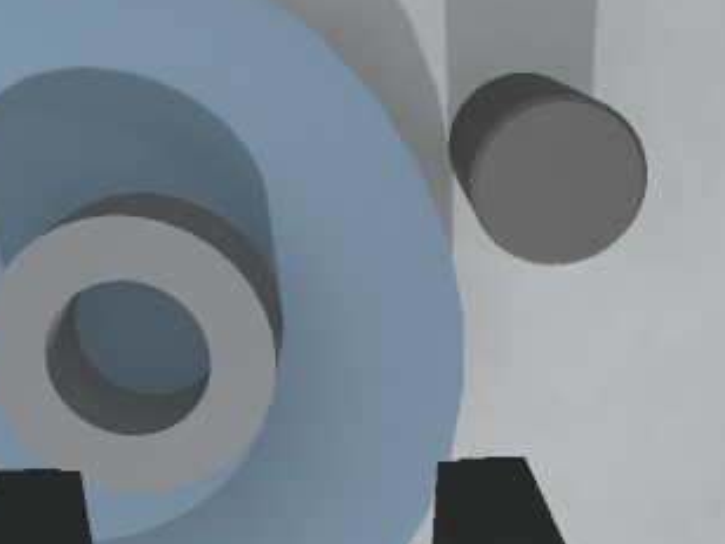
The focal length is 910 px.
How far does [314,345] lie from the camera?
188 mm

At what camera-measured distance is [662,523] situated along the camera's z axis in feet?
0.69

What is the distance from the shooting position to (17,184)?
0.596 feet

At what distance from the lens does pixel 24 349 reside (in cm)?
17.1

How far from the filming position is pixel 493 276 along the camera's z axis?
19.2 cm

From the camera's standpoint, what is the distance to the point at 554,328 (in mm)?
196

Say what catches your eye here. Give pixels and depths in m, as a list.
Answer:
- cylinder (547,168): 0.146 m

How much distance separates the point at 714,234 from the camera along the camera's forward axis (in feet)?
0.62

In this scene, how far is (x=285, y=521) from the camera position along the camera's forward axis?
0.20m
